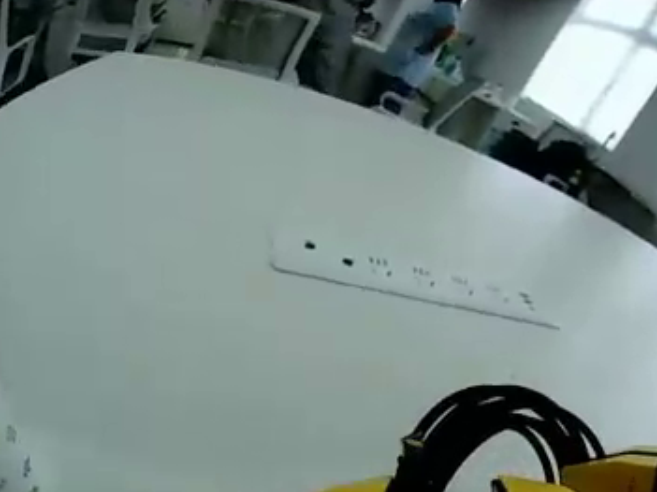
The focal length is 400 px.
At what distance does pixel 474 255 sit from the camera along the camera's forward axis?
41.8 centimetres

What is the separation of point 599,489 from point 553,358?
0.733 feet

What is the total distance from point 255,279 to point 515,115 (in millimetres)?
3150

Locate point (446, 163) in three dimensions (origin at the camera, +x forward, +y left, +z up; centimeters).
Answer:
(68.2, -20.4, 15.2)

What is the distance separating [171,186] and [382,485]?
317 mm

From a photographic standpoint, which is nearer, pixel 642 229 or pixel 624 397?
pixel 624 397

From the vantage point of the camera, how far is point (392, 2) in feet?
15.693

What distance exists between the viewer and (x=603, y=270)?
1.831ft

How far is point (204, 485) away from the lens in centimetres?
15.0

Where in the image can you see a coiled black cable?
[485, 425]

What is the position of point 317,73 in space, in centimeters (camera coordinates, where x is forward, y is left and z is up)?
(233.4, 12.3, 107.5)

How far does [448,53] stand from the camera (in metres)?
2.957

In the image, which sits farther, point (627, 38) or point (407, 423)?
point (627, 38)

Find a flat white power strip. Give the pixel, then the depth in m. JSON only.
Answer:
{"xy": [414, 279], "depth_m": 0.337}

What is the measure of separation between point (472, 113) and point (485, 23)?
314.1cm

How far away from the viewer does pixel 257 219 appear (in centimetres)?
33.8

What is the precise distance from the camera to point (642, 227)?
1745mm

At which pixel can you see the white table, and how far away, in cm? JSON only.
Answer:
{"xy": [173, 262], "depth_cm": 26.4}

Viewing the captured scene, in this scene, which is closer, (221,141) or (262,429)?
(262,429)

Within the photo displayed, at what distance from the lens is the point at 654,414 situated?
277 millimetres
